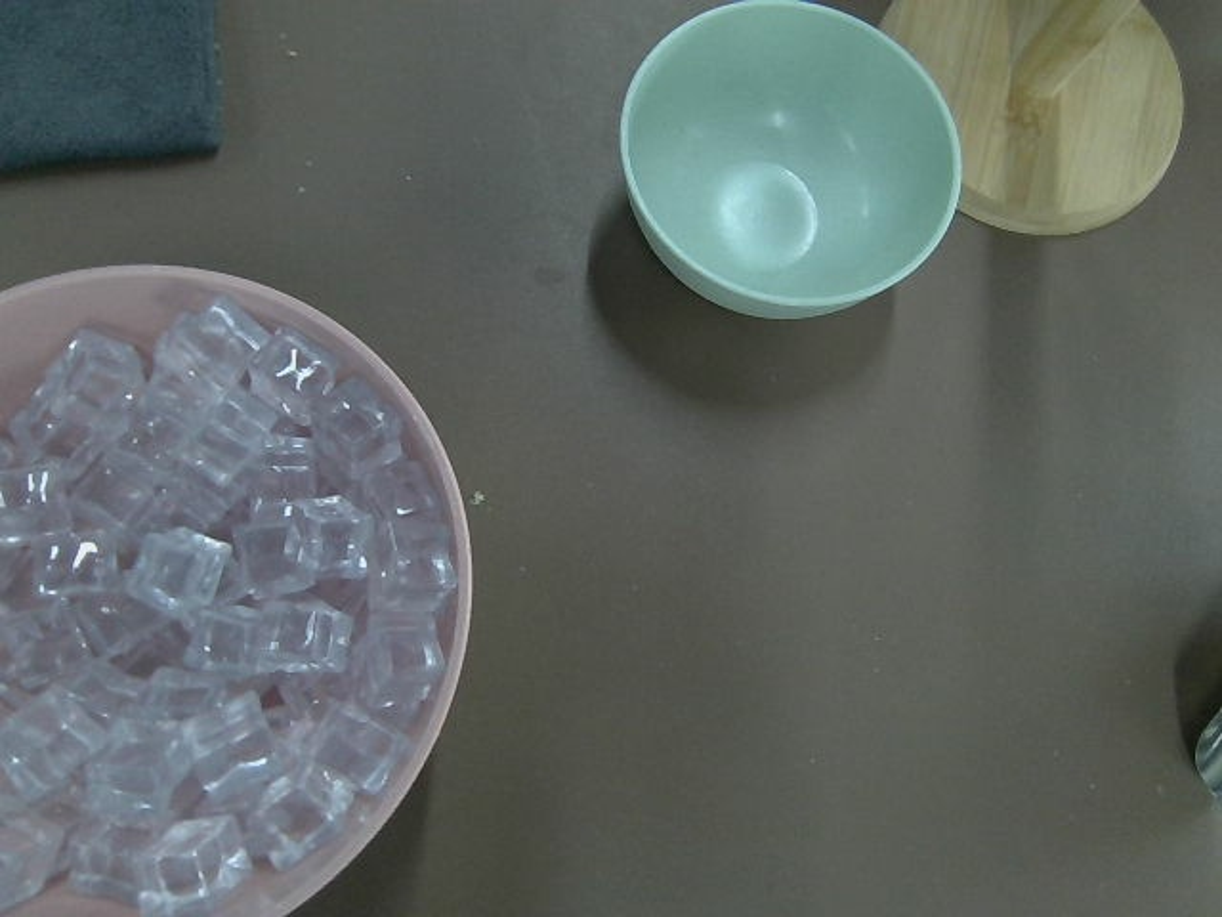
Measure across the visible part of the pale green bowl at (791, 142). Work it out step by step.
Real span ≈ 13.2 cm
Opposite edges: (623, 158), (959, 158)
Span in pixels = 959 − 623 = 336 px
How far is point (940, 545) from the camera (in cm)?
36.7
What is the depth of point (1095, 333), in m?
0.40
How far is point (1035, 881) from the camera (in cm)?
33.9
